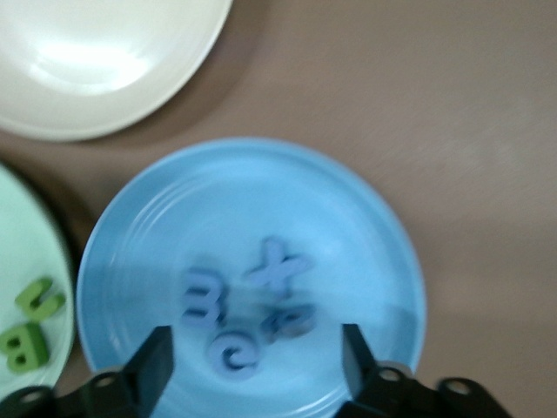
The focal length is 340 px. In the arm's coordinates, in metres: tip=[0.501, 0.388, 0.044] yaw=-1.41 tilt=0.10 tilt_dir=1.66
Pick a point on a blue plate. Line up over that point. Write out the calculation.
Blue plate: pixel (383, 225)
Where the gripper would land: (268, 300)
Error right in the picture ≈ 0.066 m
Error up in the picture ≈ 0.047 m
Picture right, in the arm's axes = (cos(yaw), sin(yaw)) = (cos(-1.41), sin(-1.41)) = (0.160, -0.987)
Picture up, in the arm's axes = (-sin(yaw), cos(yaw)) = (0.987, 0.160)
Move = error right · picture right + error up · picture up = 0.066 · (0.160, -0.987) + 0.047 · (0.987, 0.160) = (0.057, -0.058) m
Goal = tip + move = (0.501, 0.388) + (0.057, -0.058) = (0.558, 0.330) m
Distance to move = √(0.057² + (-0.058)²) = 0.081 m
Already lined up (within 0.02 m)? 0.081 ≥ 0.02, so no
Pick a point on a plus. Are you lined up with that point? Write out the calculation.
Plus: pixel (276, 266)
Where the gripper would land: (268, 300)
Error right in the picture ≈ 0.005 m
Error up in the picture ≈ 0.021 m
Picture right, in the arm's axes = (cos(yaw), sin(yaw)) = (cos(-1.41), sin(-1.41)) = (0.160, -0.987)
Picture up, in the arm's axes = (-sin(yaw), cos(yaw)) = (0.987, 0.160)
Move = error right · picture right + error up · picture up = 0.005 · (0.160, -0.987) + 0.021 · (0.987, 0.160) = (0.022, -0.002) m
Goal = tip + move = (0.501, 0.388) + (0.022, -0.002) = (0.523, 0.386) m
Distance to move = √(0.022² + (-0.002)²) = 0.022 m
Lined up (within 0.02 m)? 0.022 ≥ 0.02, so no
